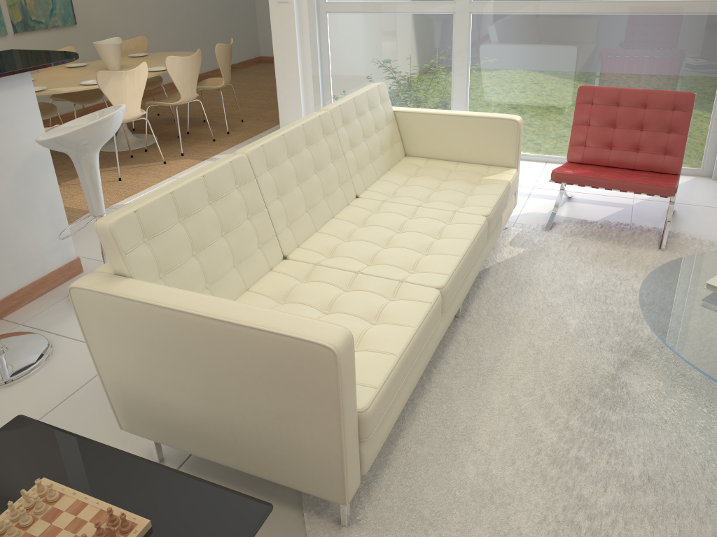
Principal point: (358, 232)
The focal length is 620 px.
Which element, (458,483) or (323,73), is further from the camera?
(323,73)

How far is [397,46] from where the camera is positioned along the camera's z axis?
5349mm

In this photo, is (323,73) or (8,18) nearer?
(323,73)

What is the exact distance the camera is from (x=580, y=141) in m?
4.12

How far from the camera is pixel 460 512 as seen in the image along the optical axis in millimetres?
2008

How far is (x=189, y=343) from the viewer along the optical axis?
6.08 ft

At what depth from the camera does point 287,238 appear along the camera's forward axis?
2779mm

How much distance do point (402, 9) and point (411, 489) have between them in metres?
4.13

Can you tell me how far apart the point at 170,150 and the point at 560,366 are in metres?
4.44

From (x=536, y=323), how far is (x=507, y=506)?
1.13 metres

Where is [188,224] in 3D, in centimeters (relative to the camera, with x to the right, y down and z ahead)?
(-62, -3, 226)

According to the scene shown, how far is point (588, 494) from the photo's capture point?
2053mm

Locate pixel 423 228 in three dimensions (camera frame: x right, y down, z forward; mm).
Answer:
(317, -18, 3004)

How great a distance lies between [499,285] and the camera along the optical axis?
3338mm

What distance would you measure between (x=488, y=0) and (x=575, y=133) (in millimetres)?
1463

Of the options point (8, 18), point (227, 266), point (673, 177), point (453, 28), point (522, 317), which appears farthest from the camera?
point (8, 18)

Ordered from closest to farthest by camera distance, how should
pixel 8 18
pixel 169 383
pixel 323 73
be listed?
pixel 169 383, pixel 323 73, pixel 8 18

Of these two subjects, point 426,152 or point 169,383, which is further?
point 426,152

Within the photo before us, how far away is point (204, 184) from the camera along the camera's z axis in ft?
7.72

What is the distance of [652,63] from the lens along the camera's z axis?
4603 millimetres

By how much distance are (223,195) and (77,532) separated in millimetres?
1299

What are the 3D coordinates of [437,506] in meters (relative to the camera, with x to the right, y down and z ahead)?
(0.26, 0.90, 2.04)

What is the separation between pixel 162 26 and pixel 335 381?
7817 millimetres
